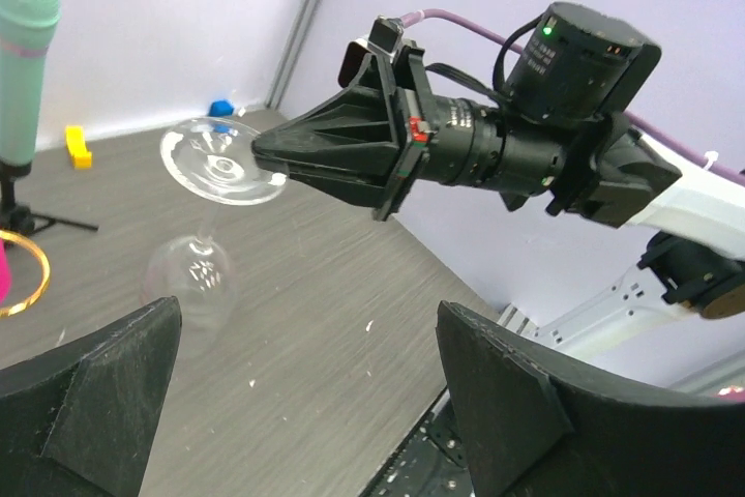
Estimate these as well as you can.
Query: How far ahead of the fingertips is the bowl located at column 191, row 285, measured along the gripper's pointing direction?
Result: 8.7 centimeters.
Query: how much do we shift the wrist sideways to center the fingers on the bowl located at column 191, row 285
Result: 7.6 centimeters left.
